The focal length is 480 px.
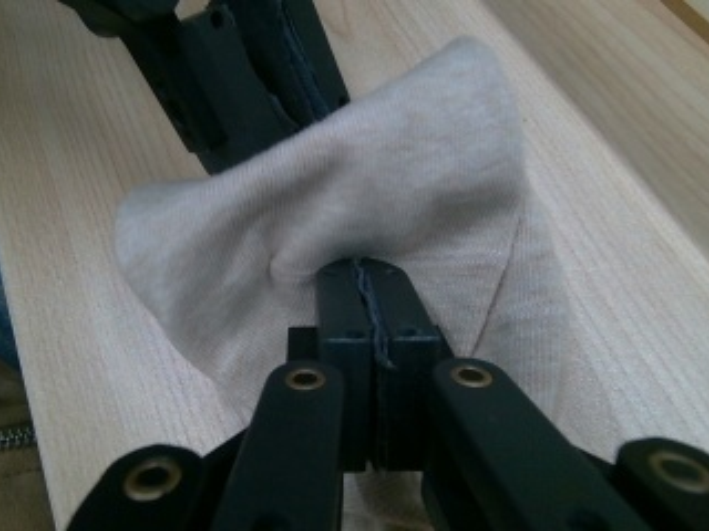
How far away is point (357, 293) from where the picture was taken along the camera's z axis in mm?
79

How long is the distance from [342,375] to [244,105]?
54mm

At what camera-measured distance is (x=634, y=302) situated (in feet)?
0.399

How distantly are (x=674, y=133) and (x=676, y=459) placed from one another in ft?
0.371

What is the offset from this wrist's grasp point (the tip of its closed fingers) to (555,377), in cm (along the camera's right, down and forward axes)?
(4.6, 1.9, 0.2)

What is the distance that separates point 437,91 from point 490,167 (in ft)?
0.050

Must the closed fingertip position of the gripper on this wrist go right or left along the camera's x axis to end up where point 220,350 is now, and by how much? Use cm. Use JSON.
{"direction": "left", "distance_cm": 2.6}

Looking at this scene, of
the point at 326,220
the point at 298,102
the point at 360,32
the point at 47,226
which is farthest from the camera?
the point at 360,32

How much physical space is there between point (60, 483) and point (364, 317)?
0.308 ft

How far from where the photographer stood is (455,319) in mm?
92

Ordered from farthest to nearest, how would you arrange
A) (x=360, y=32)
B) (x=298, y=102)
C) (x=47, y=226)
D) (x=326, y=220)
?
(x=360, y=32), (x=47, y=226), (x=298, y=102), (x=326, y=220)

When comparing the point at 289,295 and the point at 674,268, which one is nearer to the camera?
the point at 289,295

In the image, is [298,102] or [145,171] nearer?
[298,102]

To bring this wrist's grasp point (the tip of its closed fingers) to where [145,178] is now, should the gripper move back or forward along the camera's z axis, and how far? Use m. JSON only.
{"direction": "forward", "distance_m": 0.028}

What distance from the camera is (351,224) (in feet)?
0.273

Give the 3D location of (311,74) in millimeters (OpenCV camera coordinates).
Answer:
(-9, -40, 101)

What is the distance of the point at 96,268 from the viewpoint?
131 millimetres

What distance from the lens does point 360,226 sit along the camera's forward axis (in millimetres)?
84

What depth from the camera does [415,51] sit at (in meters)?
0.153

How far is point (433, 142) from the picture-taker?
0.079m

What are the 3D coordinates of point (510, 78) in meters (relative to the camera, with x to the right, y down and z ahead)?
(0.046, -0.056, 0.147)

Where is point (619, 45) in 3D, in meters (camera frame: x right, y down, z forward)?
(0.079, -0.066, 0.149)

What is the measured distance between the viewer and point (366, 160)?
0.078 meters

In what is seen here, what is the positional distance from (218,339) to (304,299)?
18 millimetres

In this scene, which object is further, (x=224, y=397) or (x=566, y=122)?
(x=566, y=122)

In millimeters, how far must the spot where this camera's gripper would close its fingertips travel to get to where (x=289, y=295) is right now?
26

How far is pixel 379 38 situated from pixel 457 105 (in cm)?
9.0
